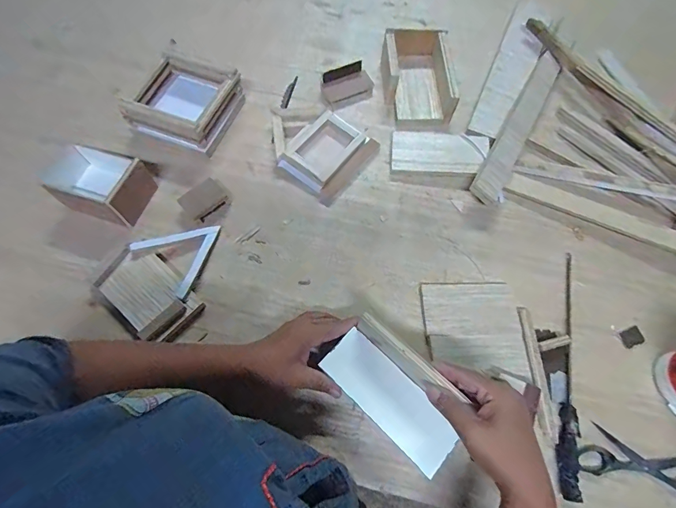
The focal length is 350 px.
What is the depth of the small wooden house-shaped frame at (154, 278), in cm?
48.5
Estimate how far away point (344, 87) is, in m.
0.617
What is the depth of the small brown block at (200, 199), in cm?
53.1
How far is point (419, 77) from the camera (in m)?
0.593
